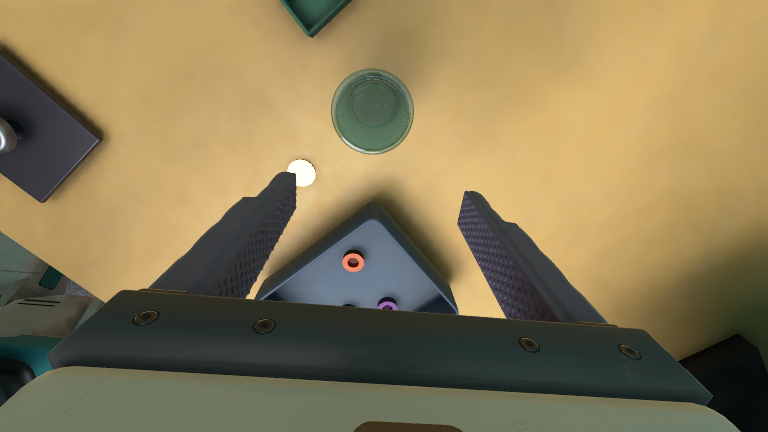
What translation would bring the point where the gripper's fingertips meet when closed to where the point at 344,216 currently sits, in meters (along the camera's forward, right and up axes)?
(0.123, -0.037, -0.011)

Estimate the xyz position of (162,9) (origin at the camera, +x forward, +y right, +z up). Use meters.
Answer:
(0.254, -0.172, 0.160)

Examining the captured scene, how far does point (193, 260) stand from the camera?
0.105 meters

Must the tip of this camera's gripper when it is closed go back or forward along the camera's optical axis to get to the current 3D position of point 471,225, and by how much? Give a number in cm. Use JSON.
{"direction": "back", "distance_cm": 2.2}

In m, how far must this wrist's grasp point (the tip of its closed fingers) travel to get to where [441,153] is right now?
0.124

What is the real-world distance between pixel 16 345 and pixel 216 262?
676mm

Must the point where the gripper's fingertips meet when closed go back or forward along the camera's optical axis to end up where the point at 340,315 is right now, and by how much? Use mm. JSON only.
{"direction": "back", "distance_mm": 133}

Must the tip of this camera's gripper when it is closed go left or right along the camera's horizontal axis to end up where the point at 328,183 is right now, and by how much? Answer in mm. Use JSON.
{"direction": "left", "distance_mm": 51}

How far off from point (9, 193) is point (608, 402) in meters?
0.476

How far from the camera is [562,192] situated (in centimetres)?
32.6

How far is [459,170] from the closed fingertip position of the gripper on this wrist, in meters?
0.134

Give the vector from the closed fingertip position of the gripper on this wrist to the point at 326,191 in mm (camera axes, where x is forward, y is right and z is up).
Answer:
(112, -54, 13)

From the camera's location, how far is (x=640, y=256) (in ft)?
1.181

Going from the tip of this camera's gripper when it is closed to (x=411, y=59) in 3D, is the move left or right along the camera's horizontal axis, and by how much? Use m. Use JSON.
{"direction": "right", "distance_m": 0.026}

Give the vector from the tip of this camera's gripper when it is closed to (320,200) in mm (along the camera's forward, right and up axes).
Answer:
(115, -60, 5)

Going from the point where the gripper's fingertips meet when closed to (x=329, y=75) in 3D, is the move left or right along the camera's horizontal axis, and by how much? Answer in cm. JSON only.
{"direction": "left", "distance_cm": 4.3}

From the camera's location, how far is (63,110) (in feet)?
0.895

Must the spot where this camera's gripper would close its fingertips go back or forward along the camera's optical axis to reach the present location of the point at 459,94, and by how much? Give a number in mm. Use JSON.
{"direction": "forward", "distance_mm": 77}

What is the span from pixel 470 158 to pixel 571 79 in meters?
0.106

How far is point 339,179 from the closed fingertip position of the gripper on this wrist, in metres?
0.117
